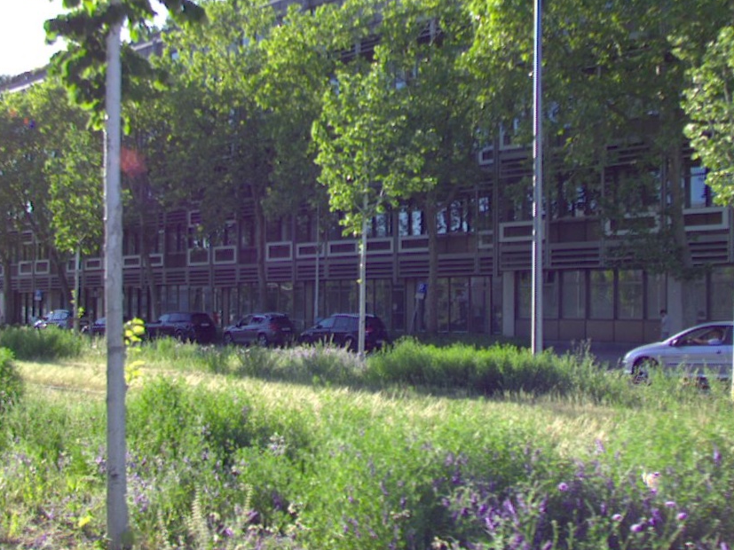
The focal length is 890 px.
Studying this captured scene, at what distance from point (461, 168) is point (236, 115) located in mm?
16419

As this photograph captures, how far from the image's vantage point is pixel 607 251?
30.7m

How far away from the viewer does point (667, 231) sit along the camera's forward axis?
35.1 metres

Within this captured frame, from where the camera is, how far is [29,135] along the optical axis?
52665mm

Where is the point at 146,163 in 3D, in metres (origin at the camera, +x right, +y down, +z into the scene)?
(-12.53, -6.13, 49.56)

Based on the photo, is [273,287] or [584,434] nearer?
[584,434]

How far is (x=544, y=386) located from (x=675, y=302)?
2449 cm

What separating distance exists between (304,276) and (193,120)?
12336mm

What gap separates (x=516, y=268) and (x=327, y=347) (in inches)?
920

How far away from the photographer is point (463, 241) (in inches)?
1781

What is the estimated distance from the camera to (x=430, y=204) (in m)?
32.4

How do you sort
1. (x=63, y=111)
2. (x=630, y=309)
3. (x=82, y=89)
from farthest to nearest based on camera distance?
(x=63, y=111) → (x=630, y=309) → (x=82, y=89)

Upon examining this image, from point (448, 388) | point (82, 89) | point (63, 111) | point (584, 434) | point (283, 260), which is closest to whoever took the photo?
point (82, 89)

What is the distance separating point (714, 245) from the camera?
115 feet

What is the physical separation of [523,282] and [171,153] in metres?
18.2

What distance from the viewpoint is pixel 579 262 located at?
123ft

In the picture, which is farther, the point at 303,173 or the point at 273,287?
the point at 273,287

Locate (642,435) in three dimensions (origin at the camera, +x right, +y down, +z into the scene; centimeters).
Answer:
(263, 150, 869)

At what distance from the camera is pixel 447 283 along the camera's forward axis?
151 ft

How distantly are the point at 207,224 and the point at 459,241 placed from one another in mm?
14383

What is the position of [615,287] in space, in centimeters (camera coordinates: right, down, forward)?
(1024, 53, 3750)

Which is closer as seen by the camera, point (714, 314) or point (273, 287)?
point (714, 314)

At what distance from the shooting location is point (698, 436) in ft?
27.9
